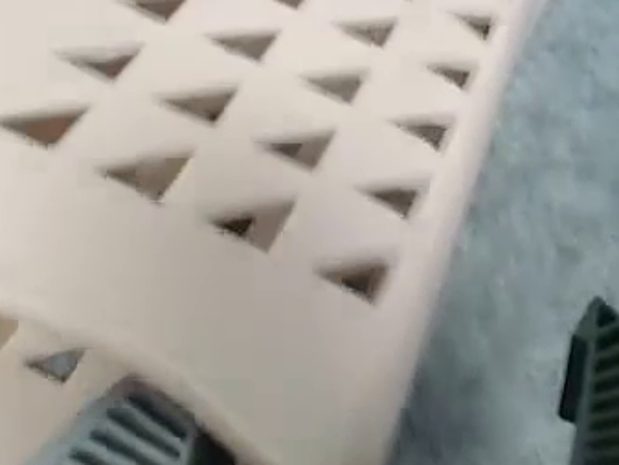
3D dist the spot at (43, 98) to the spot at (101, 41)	0.7 inches
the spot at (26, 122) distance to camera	4.9 inches
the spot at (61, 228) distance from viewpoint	4.5 inches
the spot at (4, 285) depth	4.2 inches
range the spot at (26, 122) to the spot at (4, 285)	1.2 inches
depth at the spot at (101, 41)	5.5 inches
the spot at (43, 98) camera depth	5.0 inches
